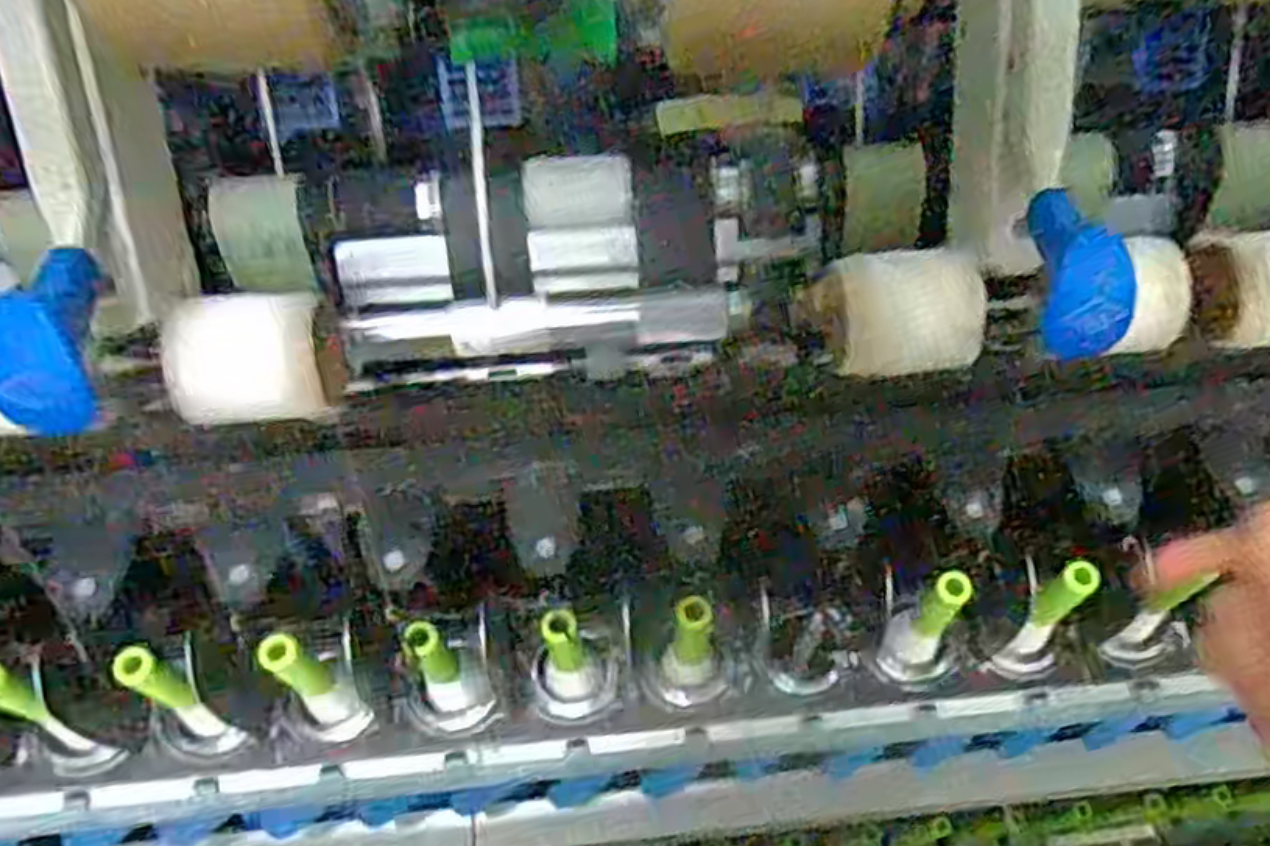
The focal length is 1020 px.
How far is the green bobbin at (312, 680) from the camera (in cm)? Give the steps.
Endpoints: (267, 634), (349, 720)
True size ≈ 6.6 cm
Apparent size = √((349 - 267)² + (720 - 634)²) = 119 px
Depth = focal length · true size / apparent size = 1020 · 6.6 / 119 = 56.6 cm
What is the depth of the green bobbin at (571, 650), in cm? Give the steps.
Endpoints: (562, 608), (572, 703)
True size ≈ 5.3 cm
Apparent size = √((572 - 562)² + (703 - 608)²) = 96 px
Depth = focal length · true size / apparent size = 1020 · 5.3 / 96 = 56.3 cm
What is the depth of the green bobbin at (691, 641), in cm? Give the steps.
Endpoints: (692, 594), (686, 688)
True size ≈ 5.3 cm
Apparent size = √((692 - 686)² + (688 - 594)²) = 94 px
Depth = focal length · true size / apparent size = 1020 · 5.3 / 94 = 57.5 cm
